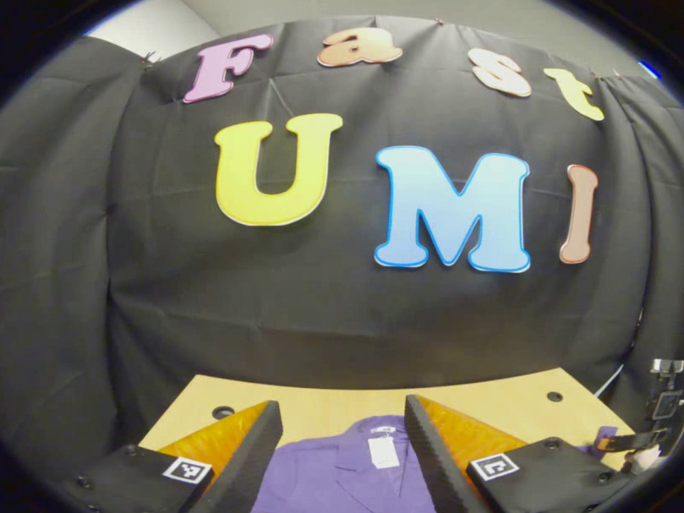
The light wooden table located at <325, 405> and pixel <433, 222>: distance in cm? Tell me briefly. About 56.5 centimetres apart.
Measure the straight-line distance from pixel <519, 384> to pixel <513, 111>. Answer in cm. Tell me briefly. ~92.5 centimetres
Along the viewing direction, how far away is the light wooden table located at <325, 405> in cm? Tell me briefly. The depth is 56.6 centimetres.
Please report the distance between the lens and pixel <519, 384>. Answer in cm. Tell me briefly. Somewhere near 59.2 centimetres.
